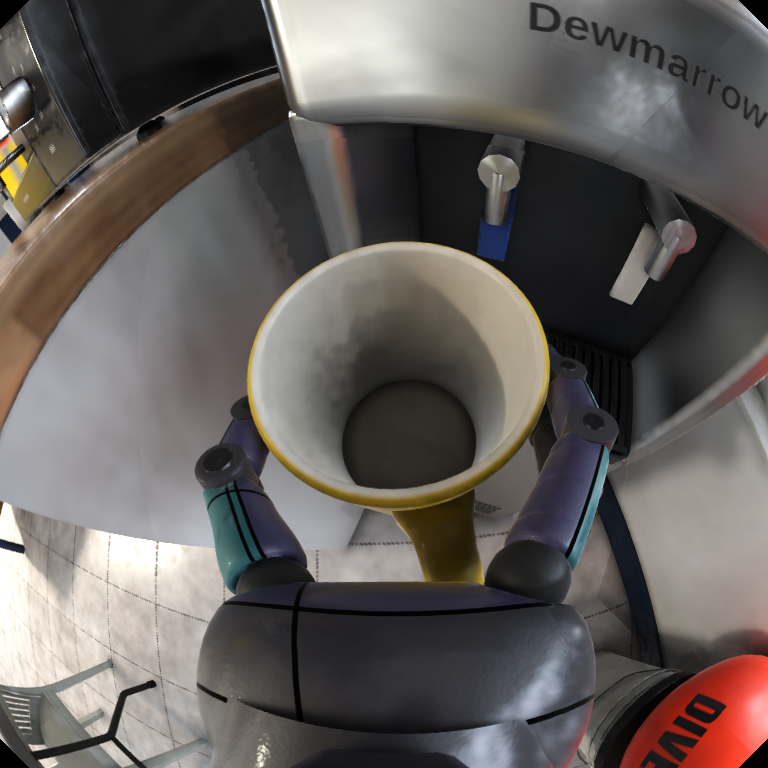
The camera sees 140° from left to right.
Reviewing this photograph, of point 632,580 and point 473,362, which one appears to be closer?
point 473,362

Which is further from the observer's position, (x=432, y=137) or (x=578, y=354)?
(x=578, y=354)

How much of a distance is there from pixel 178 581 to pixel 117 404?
106.7 cm

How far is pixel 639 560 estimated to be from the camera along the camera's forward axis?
57.3cm

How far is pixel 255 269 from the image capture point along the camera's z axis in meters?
0.227

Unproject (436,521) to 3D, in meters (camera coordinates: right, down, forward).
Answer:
(0.012, 0.031, 0.067)

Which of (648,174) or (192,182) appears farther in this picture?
(192,182)

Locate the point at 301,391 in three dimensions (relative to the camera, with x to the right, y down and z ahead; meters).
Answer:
(-0.029, 0.003, 0.109)

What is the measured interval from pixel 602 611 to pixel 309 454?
1072mm

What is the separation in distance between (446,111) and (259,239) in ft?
0.593

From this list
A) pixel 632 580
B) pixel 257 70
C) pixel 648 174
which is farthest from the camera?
pixel 632 580

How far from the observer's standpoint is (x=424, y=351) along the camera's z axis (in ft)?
0.472

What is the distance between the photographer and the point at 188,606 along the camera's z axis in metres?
0.728

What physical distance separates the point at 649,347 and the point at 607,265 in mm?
104

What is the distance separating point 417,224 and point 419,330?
171 mm

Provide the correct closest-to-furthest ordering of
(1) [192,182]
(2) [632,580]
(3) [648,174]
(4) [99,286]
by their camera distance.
1. (3) [648,174]
2. (4) [99,286]
3. (1) [192,182]
4. (2) [632,580]

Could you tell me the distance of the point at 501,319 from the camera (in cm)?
9.1

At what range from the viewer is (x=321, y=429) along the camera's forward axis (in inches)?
5.02

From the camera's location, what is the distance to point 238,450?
66 mm

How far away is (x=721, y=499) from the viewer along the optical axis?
31.6cm

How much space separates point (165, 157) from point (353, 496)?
20.0 cm

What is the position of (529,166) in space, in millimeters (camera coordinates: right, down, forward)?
(102, -153, 168)

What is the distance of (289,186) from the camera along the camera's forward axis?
0.731ft
